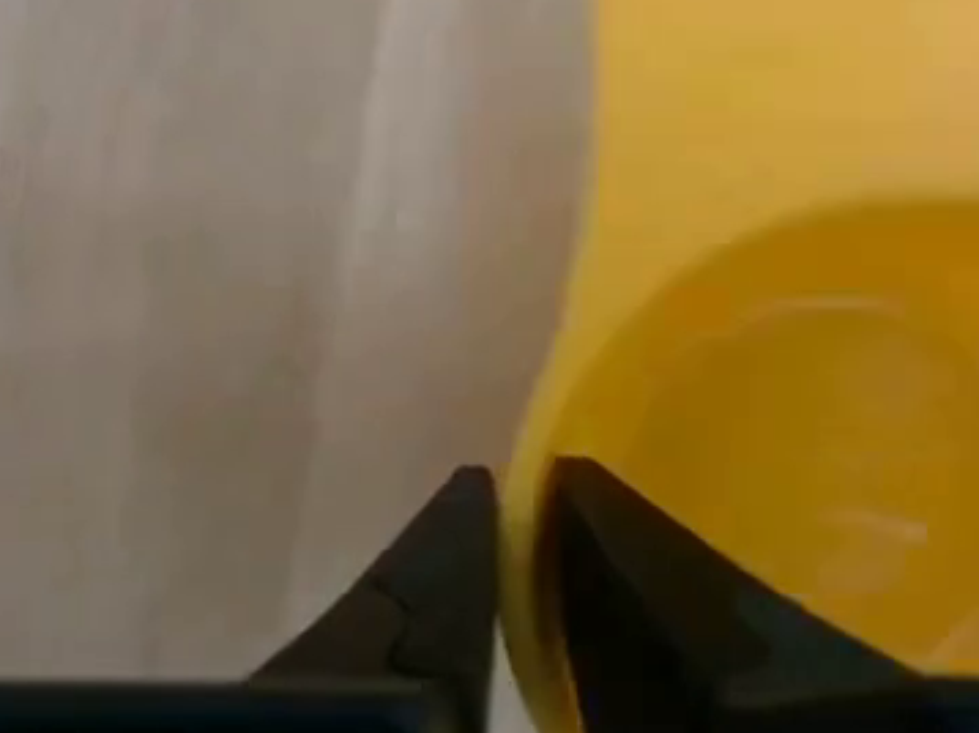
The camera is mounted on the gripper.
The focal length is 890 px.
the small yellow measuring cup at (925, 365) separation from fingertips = 53 mm
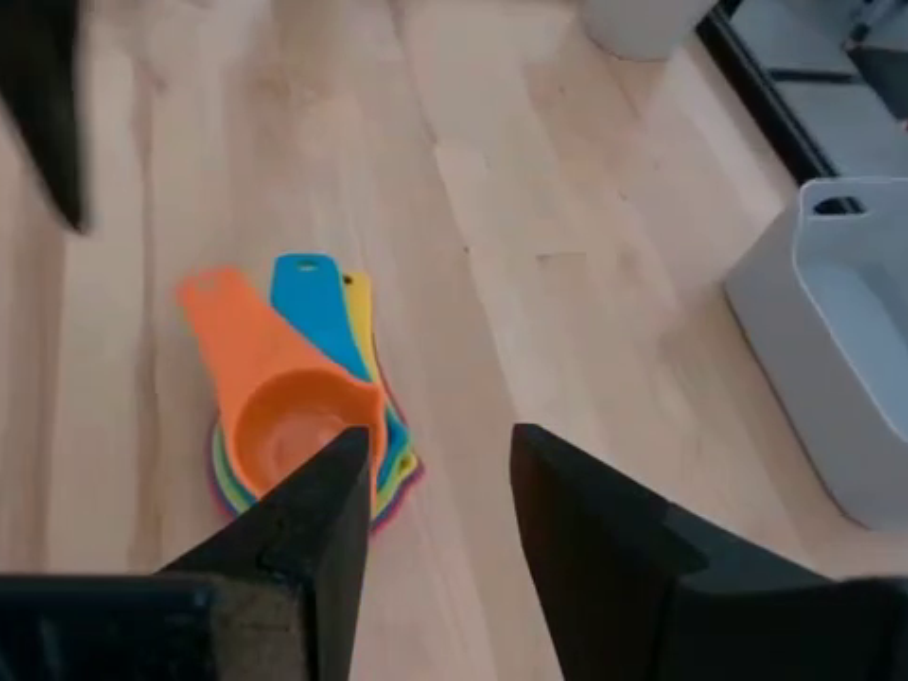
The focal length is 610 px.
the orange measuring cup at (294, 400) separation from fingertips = 150 mm
